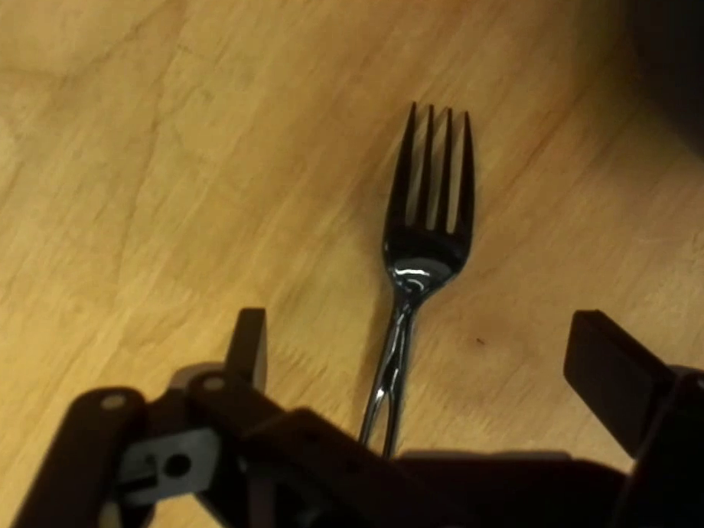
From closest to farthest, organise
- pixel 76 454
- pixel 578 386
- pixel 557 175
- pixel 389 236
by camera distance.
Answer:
1. pixel 76 454
2. pixel 578 386
3. pixel 389 236
4. pixel 557 175

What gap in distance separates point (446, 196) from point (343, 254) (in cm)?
3.9

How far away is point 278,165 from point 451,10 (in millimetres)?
74

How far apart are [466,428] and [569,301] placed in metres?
0.060

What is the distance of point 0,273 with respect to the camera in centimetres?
17.3

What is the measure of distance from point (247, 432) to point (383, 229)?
10.0 centimetres

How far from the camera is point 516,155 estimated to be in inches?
7.71

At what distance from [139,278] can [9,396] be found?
0.198 ft

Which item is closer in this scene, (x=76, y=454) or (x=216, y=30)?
(x=76, y=454)

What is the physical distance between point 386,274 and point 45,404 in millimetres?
125

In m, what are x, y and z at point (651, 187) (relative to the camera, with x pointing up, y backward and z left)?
(0.027, -0.207, -0.105)

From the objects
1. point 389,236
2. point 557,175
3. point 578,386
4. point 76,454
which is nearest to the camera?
point 76,454

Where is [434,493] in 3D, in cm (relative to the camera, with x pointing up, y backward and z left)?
(-3.2, -7.9, -1.1)

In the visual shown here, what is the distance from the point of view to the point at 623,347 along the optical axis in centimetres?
13.8

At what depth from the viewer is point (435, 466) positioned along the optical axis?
9.4 centimetres

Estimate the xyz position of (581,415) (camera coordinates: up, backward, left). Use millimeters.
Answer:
(-59, -223, -88)

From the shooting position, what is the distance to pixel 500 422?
0.713 feet

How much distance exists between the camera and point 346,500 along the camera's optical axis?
78 millimetres

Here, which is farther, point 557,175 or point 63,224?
point 557,175

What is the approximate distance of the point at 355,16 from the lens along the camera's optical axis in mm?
177

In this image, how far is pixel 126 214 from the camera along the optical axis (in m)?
0.177

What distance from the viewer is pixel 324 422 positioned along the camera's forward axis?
95 millimetres
